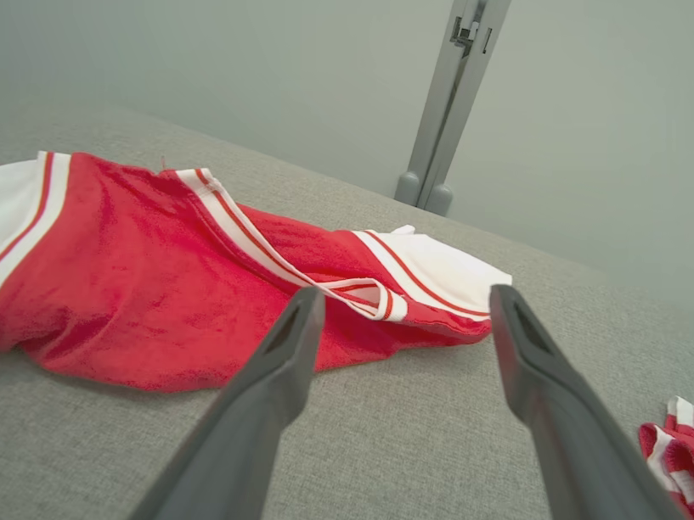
Out of pixel (213, 139) and pixel (14, 340), closest to the camera is pixel (14, 340).
From the look of it, the garment at (126, 282) is 24.1 centimetres from the camera.
A string stretched from pixel (246, 13) to the garment at (126, 282) would measure 63.3 centimetres.
Along the camera's viewing axis, pixel (487, 39) is 61.0 centimetres out.
The vector from pixel (487, 39) to pixel (210, 276) has a length of 56.8 centimetres.
Relative to pixel (56, 315), pixel (295, 160) is further back by 62.5 centimetres.
